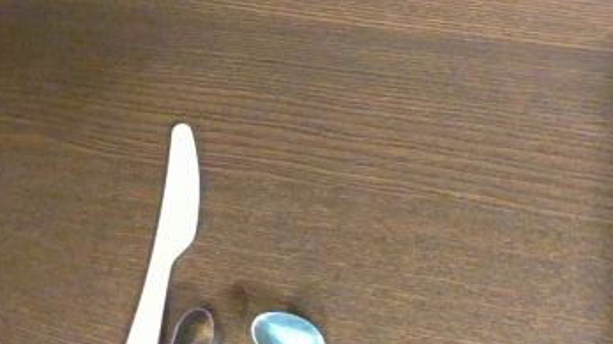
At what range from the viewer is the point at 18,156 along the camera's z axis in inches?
14.37

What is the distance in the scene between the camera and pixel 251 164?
34.5 centimetres

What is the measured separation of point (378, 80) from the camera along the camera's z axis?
353 mm

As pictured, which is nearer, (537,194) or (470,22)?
(537,194)

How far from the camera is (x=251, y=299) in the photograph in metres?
0.319

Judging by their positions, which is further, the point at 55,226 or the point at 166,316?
the point at 55,226

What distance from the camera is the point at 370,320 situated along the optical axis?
12.12 inches

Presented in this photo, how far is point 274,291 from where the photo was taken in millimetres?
318

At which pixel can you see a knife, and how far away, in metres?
(158,279), 0.327 metres

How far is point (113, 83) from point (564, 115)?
27.8 cm

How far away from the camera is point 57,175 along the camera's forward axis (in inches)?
14.08

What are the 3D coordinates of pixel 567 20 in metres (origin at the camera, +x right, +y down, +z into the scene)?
(0.158, -0.092, 0.351)

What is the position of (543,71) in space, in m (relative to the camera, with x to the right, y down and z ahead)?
(0.140, -0.059, 0.342)

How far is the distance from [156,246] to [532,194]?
0.216m

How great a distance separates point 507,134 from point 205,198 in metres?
0.180

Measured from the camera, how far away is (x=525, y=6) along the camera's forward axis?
357 millimetres

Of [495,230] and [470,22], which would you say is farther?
[470,22]

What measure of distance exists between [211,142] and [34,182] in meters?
0.115
